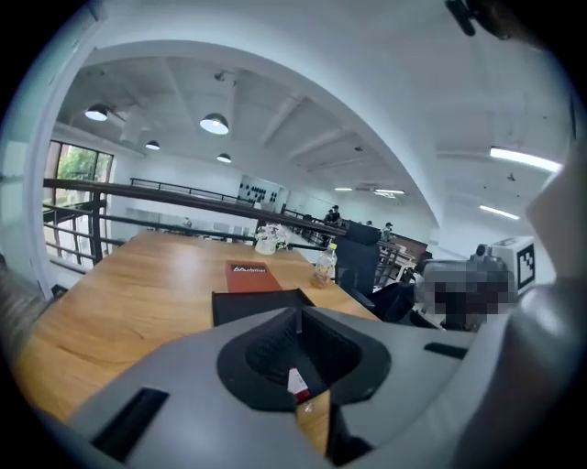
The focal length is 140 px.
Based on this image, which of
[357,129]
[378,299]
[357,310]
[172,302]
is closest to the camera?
[172,302]

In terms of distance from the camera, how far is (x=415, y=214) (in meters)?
4.226

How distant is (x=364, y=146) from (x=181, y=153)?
21.041ft

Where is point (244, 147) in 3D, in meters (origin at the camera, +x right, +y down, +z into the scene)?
(-2.120, -3.725, 4.920)

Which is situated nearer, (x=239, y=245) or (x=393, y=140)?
(x=239, y=245)

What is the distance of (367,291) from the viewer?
1066mm

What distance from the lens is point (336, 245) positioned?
1.984 ft

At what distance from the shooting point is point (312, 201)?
259.34 inches

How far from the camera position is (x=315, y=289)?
590 mm

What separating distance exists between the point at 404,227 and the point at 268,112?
6048 millimetres

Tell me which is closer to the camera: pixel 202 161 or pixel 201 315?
pixel 201 315

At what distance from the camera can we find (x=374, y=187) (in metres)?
5.169

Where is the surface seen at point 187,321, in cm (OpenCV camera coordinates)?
(-25.4, 19.8, 24.6)

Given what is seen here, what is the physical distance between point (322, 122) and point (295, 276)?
412.3 cm

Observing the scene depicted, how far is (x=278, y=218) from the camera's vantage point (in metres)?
1.084

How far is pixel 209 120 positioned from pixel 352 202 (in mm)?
6296

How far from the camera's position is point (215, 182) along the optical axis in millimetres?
5208
